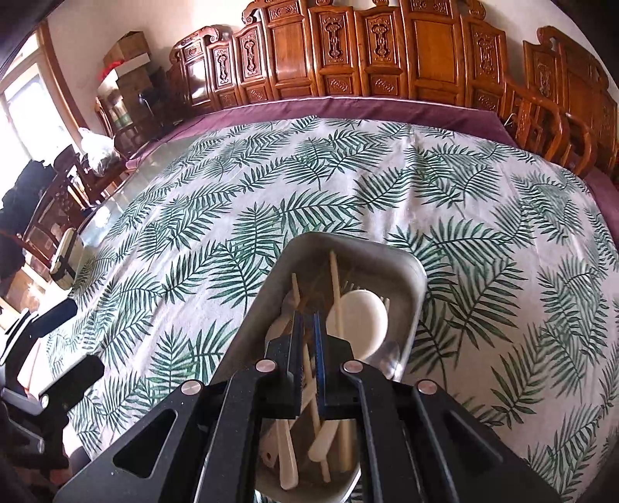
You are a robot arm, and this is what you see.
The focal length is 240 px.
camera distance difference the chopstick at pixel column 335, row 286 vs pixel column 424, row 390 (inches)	5.5
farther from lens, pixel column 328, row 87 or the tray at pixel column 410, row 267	pixel column 328, row 87
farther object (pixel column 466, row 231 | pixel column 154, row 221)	pixel column 154, row 221
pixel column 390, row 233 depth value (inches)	10.3
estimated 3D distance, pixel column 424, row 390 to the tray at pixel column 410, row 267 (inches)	5.1
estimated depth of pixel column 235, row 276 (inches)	10.7
